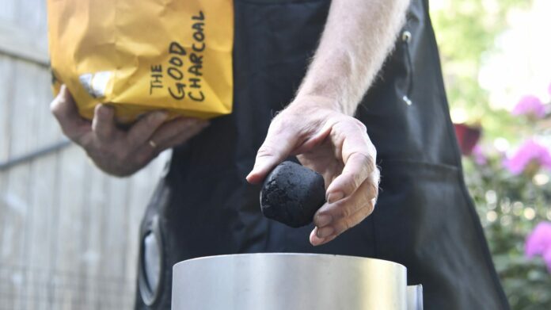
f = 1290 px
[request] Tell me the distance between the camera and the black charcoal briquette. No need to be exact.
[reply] It's about 1.0 meters away.
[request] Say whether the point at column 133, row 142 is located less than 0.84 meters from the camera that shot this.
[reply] no
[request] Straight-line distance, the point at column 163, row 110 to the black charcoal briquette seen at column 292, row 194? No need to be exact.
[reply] 0.3 meters or so.
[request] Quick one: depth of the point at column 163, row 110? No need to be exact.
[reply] Estimated at 1.3 meters.
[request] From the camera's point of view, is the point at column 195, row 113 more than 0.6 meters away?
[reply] yes
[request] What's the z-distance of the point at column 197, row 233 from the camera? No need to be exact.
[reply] Close to 1.4 meters.
